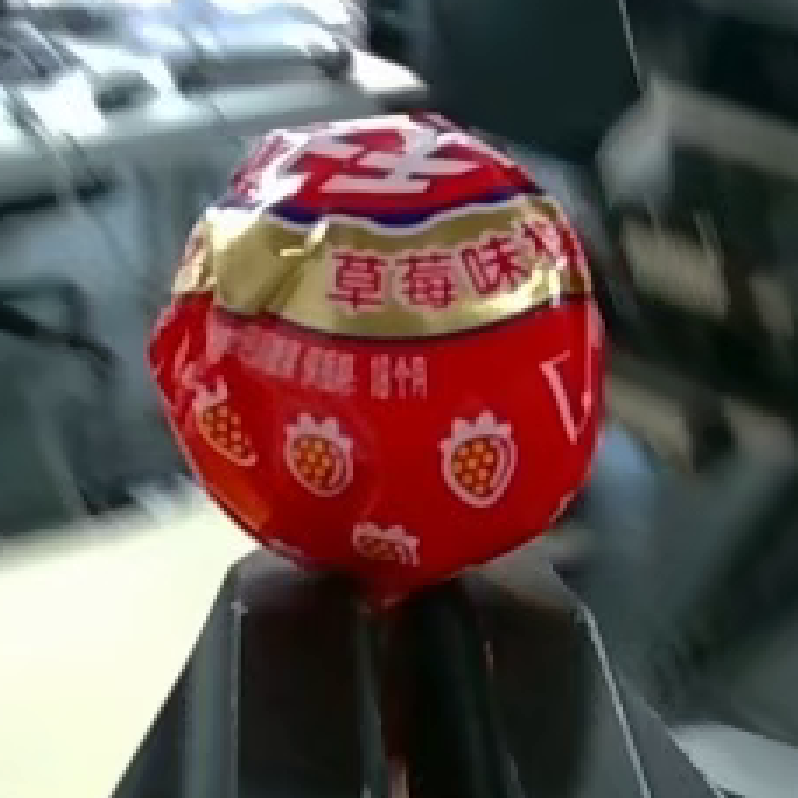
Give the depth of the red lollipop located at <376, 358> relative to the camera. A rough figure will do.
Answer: The z-distance from the camera to the red lollipop located at <376, 358> is 3 inches.
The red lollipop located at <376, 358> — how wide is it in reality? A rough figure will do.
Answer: Measured across, the red lollipop located at <376, 358> comes to 1 inch.
